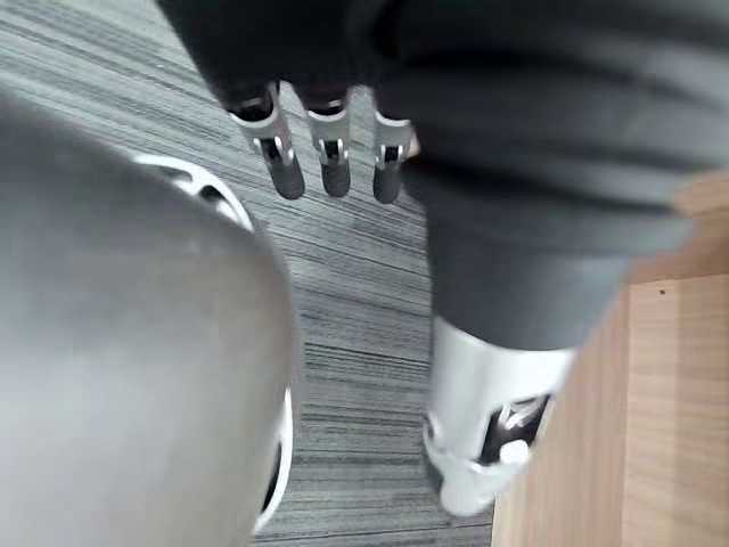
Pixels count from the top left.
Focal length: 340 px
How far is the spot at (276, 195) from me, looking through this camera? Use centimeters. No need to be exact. 63 centimeters
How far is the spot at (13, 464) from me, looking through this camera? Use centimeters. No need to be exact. 6 centimeters
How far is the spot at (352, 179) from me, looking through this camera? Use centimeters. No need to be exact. 70 centimeters
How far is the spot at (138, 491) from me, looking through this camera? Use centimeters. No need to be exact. 8 centimeters
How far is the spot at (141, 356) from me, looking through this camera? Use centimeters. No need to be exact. 8 centimeters
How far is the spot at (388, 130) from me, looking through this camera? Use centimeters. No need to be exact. 15 centimeters
